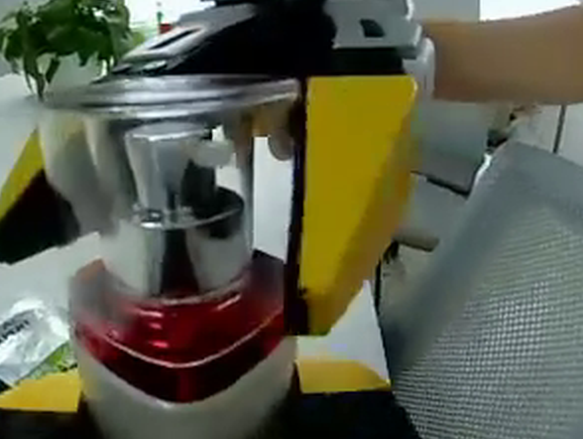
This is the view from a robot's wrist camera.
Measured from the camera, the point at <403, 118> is 68 millimeters away.
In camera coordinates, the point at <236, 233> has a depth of 66 millimeters.
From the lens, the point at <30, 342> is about 236 millimeters away.
